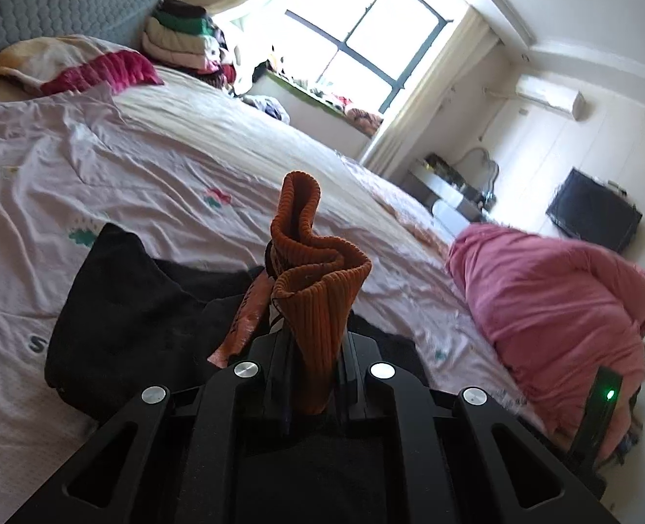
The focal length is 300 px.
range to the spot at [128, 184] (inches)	14.5
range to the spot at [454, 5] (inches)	87.8
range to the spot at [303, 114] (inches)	103.1
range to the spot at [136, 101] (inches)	25.0
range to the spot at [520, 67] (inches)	93.5
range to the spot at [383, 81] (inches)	122.1
